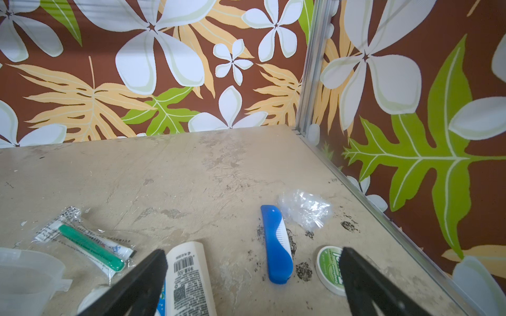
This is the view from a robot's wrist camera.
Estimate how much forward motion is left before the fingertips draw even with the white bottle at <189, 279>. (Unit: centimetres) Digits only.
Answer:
4.0
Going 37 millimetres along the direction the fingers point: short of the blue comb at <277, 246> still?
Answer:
Yes
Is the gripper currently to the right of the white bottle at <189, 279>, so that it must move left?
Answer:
Yes
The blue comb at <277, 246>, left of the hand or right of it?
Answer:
right
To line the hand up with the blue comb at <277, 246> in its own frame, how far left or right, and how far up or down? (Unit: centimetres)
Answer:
right 2.9 and down 9.9
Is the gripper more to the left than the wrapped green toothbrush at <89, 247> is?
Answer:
No
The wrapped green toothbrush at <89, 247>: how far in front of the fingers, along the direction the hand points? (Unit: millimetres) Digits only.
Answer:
70
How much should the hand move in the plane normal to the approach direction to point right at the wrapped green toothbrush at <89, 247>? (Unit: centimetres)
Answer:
left 18.1 and down 8.4
